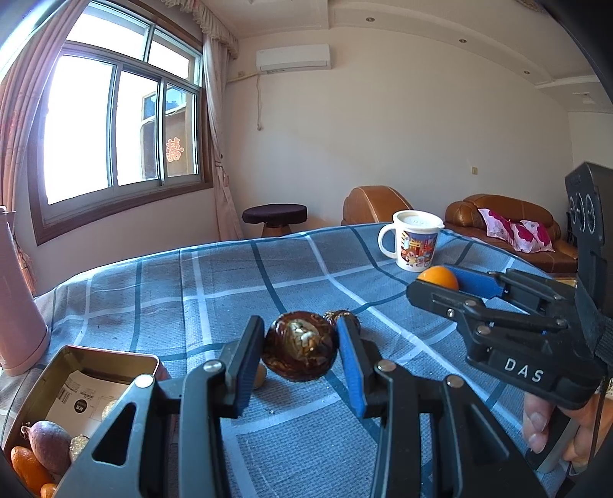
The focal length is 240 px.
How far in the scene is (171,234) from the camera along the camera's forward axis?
5.239 ft

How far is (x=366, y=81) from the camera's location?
187.3cm

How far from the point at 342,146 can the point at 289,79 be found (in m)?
0.979

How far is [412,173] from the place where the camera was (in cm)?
219.4

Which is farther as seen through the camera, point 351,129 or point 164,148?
point 351,129

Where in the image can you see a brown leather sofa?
(509, 218)

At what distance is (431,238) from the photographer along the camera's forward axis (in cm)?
36.9

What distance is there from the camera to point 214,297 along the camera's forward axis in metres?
0.320

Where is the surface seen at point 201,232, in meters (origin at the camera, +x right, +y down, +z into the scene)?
(-0.915, -0.278, 2.042)

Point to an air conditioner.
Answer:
(293, 57)

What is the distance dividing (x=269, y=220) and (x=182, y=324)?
5.955 feet

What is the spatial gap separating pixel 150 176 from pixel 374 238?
170.6 centimetres

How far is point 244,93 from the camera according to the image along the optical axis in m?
2.061

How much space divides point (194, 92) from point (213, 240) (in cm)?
155.4

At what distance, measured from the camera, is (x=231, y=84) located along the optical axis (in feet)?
6.624

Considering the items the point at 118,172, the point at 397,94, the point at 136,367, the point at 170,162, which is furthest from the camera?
the point at 397,94

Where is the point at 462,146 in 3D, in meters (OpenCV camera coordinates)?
(1.871, -1.334, 1.964)

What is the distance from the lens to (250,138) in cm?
226.0

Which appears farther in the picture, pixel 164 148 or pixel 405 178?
pixel 405 178
